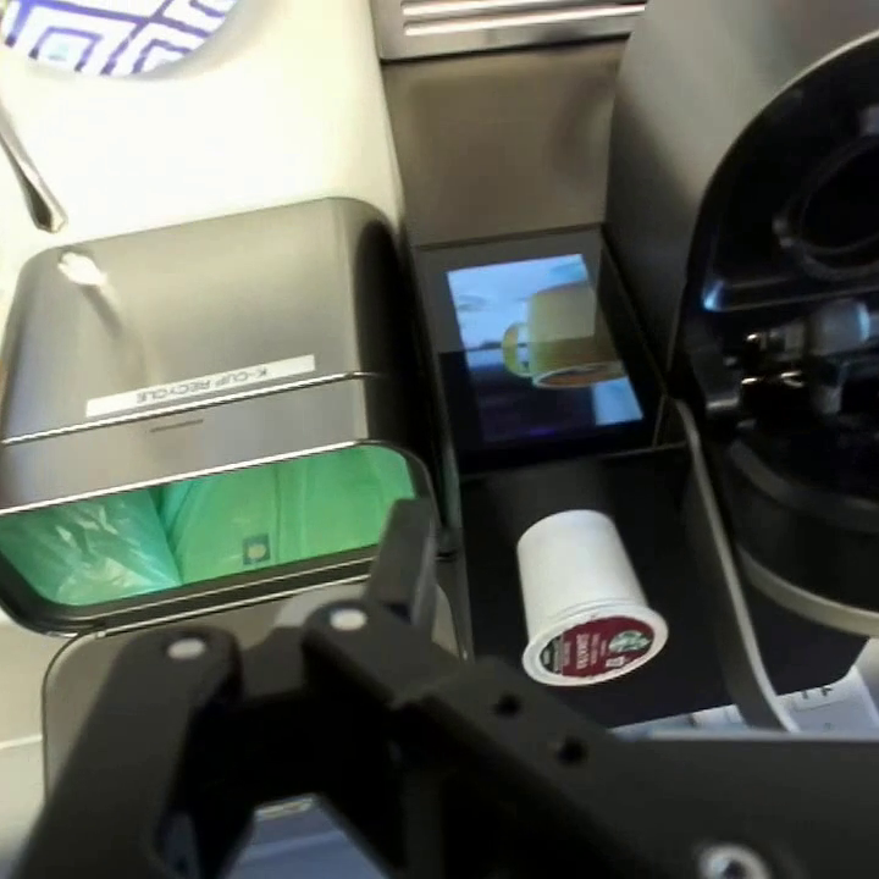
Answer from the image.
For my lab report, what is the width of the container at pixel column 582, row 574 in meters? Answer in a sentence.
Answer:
Edge to edge, the container at pixel column 582, row 574 spans 0.041 m.
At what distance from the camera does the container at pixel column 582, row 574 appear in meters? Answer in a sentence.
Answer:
The picture puts the container at pixel column 582, row 574 at a depth of 0.297 m.
